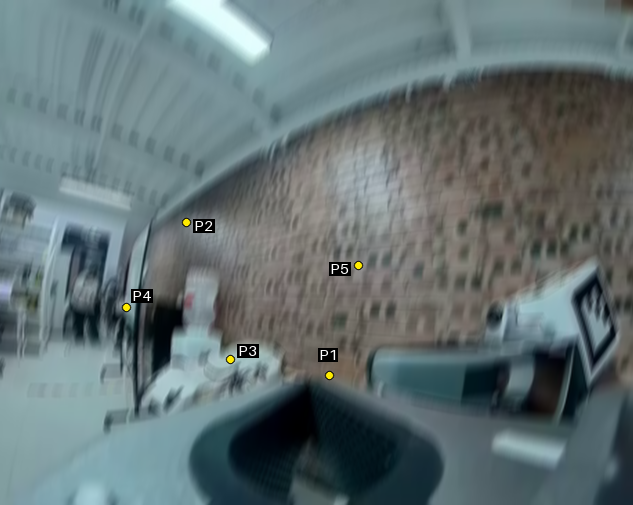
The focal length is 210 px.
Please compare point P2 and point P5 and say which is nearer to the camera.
Point P5
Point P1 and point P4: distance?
About 2.273 m
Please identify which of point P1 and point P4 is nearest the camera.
Point P1
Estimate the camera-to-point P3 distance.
About 0.794 m
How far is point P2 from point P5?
About 2.360 m
